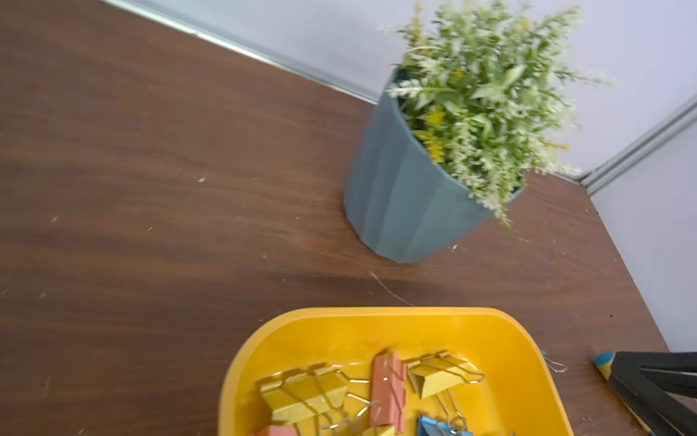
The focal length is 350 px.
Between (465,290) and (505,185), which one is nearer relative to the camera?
(505,185)

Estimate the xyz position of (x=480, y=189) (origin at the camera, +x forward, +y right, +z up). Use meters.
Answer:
(0.238, 0.093, 0.018)

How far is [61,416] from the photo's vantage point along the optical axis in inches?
7.69

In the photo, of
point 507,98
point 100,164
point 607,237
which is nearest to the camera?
point 507,98

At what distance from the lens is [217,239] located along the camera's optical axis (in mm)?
281

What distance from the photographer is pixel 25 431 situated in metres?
0.188

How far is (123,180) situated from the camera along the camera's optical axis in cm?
27.8

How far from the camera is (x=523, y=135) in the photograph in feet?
0.754

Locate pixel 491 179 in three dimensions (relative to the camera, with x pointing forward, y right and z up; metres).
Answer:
(0.233, 0.099, 0.024)

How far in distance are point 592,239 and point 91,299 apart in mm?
679

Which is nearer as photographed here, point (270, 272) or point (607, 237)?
point (270, 272)

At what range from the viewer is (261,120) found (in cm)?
36.5

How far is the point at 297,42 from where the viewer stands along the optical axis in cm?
43.6

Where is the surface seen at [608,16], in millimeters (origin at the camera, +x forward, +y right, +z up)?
(433, 337, 243)

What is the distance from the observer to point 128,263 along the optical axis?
0.248m

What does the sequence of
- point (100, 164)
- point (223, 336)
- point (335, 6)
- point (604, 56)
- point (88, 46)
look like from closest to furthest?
point (223, 336) → point (100, 164) → point (88, 46) → point (335, 6) → point (604, 56)

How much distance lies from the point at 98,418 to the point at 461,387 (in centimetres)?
25.3

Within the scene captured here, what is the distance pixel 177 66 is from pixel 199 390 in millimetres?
267

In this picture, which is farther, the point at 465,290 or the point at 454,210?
the point at 465,290

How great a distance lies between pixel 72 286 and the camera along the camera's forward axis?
0.230 metres

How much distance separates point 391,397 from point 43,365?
19.8cm

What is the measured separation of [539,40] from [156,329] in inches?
11.73

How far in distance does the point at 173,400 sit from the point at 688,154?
2.574 feet
